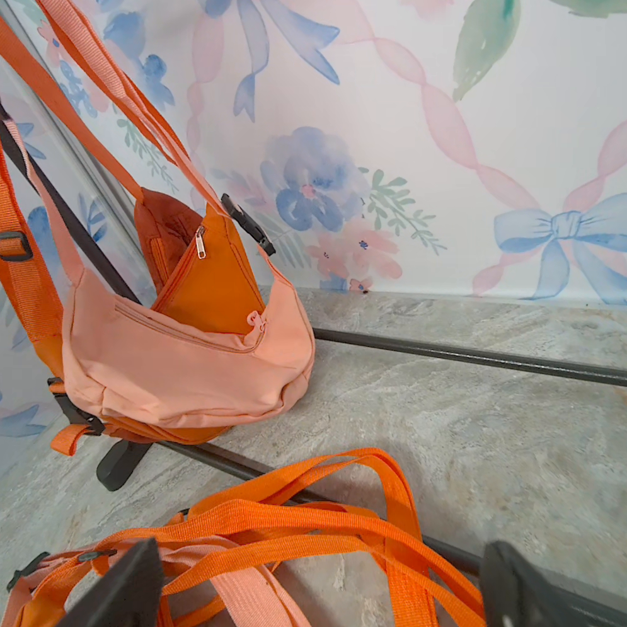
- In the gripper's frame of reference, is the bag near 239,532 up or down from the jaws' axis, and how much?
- 20.2cm down.
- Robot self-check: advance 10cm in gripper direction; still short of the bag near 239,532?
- Yes.
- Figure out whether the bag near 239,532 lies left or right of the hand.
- Left.
